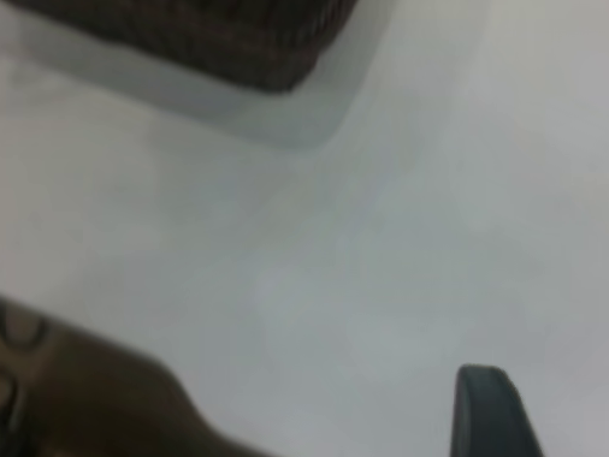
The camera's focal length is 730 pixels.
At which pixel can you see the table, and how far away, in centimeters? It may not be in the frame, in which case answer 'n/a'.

(x=411, y=219), 46.7 centimetres

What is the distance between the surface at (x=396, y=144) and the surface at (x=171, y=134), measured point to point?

15.1 centimetres

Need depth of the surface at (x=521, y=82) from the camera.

51.1 centimetres

